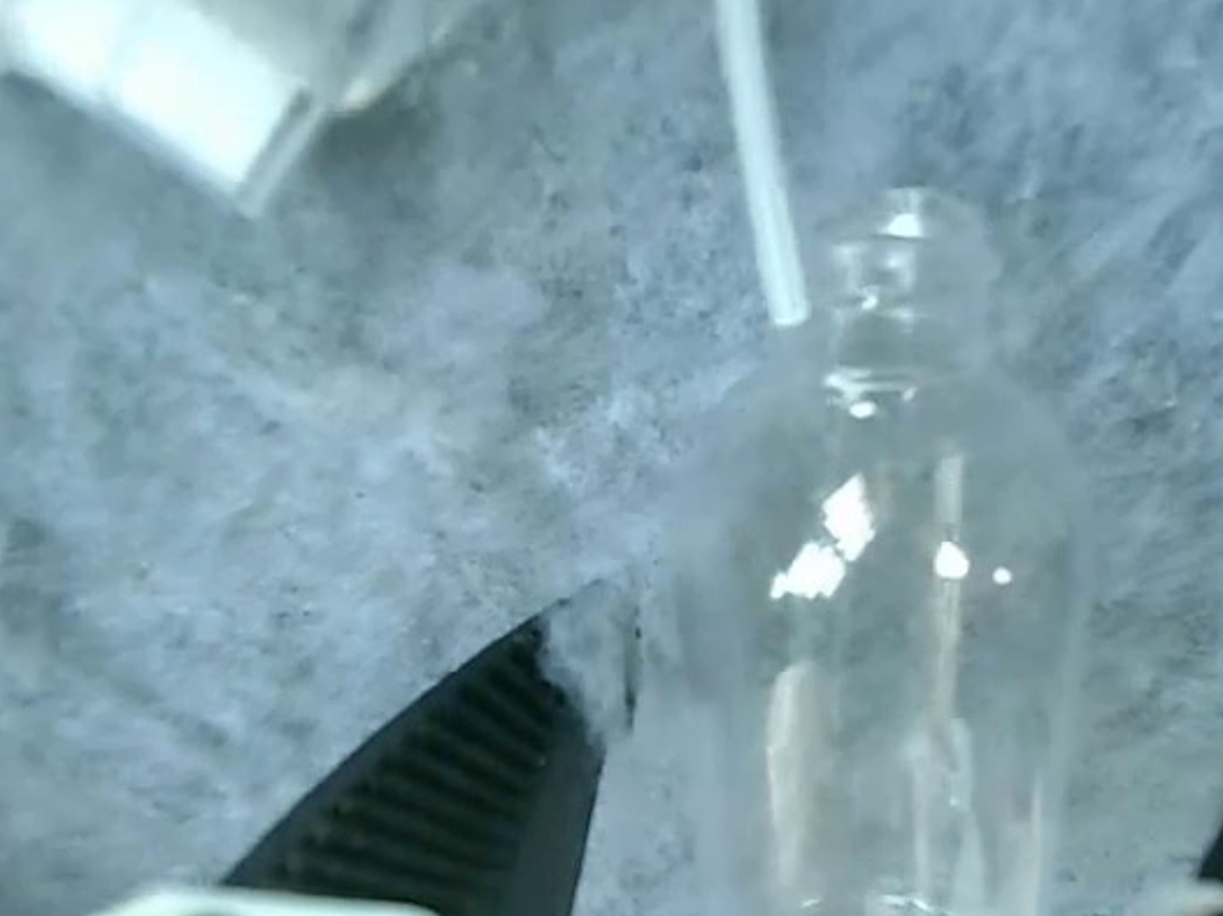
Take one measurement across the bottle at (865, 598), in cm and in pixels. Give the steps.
True size ≈ 5.2 cm
Edge pixels: (673, 598), (1084, 598)
Size in the image = 1084 - 673 = 411 px
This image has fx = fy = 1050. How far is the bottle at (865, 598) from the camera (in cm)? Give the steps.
Depth = focal length · true size / size in the image = 1050 · 5.2 / 411 = 13.3 cm
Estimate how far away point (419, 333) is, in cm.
11.6
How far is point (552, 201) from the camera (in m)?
0.109
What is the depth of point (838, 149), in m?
0.106
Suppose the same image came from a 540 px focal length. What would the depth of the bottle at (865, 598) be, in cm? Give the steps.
Depth = focal length · true size / size in the image = 540 · 5.2 / 411 = 6.8 cm
